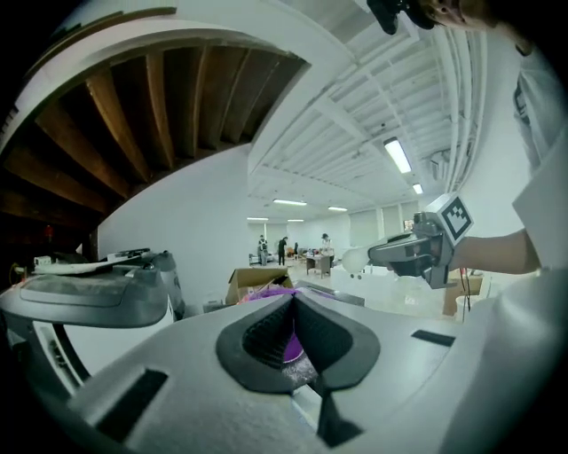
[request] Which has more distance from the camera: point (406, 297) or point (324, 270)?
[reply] Point (324, 270)
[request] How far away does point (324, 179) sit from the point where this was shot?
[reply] 319 cm
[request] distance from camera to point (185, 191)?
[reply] 120 cm
